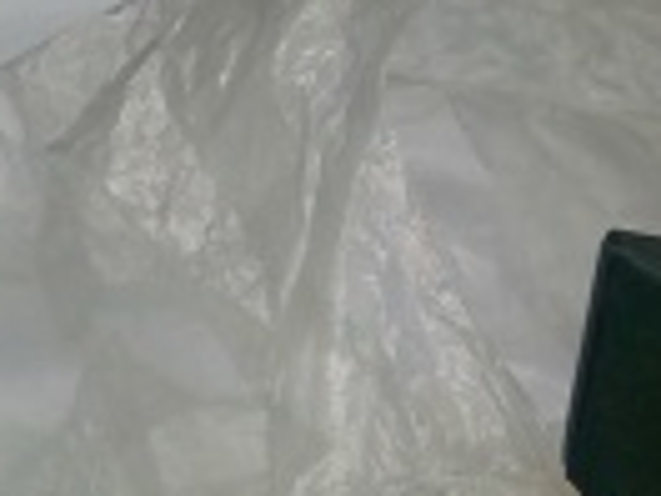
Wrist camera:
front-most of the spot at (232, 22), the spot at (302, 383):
the spot at (302, 383)
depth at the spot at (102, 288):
7.2 inches
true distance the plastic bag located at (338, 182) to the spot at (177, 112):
1.2 inches
